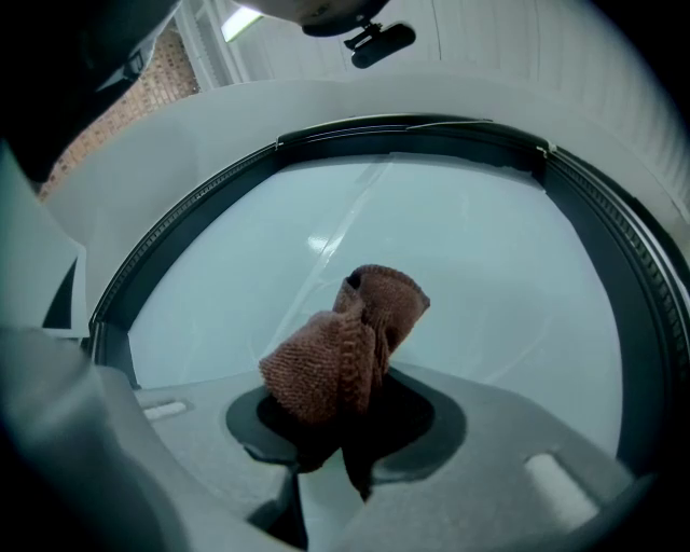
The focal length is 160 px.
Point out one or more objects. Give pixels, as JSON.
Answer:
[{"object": "glass", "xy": [485, 260]}, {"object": "cloth", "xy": [345, 346]}]

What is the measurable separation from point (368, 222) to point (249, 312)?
18.2 centimetres

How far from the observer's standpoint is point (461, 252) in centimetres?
15.8

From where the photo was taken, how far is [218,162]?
360 millimetres

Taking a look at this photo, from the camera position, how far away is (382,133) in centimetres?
36.1

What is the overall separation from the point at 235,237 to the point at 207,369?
224 millimetres

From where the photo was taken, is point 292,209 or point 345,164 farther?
point 345,164

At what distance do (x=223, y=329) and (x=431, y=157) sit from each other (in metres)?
0.527

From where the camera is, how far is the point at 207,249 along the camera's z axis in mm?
265

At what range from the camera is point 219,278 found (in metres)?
0.204

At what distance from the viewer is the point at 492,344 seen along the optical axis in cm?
10.1

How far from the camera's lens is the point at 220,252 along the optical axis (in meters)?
0.244

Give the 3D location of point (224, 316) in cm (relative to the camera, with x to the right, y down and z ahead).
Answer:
(-14.6, 4.7, 16.3)

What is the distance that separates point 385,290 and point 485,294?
118 mm

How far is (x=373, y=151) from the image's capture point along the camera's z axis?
1.377 feet

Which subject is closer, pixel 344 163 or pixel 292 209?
pixel 292 209

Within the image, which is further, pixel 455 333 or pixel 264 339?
pixel 264 339

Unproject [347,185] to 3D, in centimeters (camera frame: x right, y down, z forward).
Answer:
(-0.1, -17.4, 29.1)
